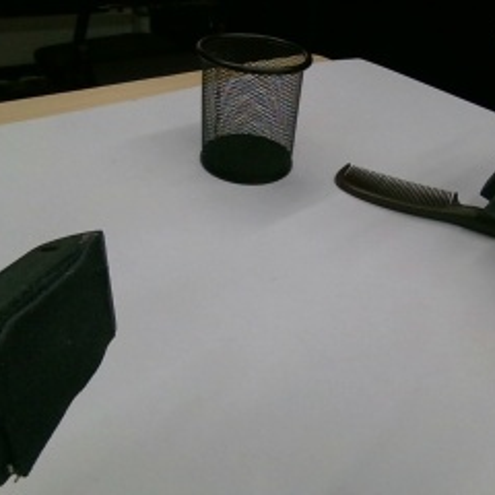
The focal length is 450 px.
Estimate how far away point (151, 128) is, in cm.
43.7
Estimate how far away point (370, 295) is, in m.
0.296
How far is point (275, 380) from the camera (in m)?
0.237
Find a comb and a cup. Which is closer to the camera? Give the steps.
Comb: pixel (419, 201), depth ≈ 38.4 cm
Cup: pixel (236, 122), depth ≈ 34.8 cm
Comparison: 34.8 < 38.4
Answer: cup
